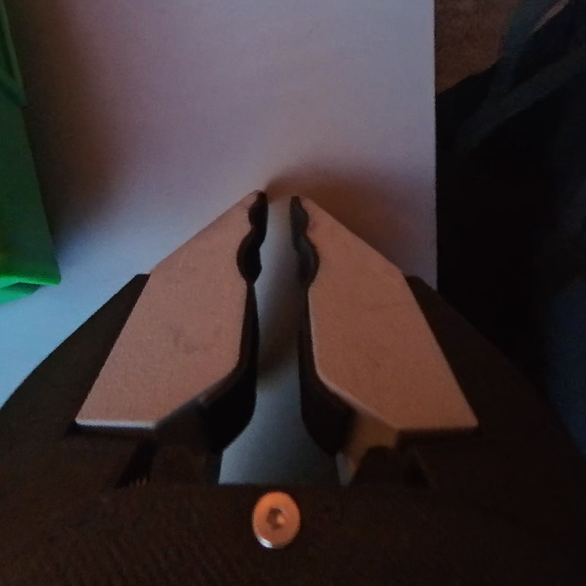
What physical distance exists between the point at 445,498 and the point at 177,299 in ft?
0.197

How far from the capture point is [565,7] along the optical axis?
0.493 ft

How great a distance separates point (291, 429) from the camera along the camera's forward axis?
14.3 cm

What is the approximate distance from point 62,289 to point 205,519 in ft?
0.383

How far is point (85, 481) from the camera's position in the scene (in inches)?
2.38

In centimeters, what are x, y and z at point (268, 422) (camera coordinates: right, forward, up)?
(-0.9, 14.3, -4.2)

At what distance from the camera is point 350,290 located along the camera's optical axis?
0.092 m

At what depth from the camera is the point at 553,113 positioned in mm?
152

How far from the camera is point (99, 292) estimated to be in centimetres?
14.3

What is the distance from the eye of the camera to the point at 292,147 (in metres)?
0.154

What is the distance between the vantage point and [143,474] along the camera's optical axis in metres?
0.064

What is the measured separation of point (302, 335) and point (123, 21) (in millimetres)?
160

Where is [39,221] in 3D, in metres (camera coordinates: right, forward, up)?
(-0.073, 0.112, 0.021)

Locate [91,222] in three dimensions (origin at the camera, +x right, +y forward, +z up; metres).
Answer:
(-0.075, 0.145, 0.027)

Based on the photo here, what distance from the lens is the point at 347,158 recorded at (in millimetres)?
156
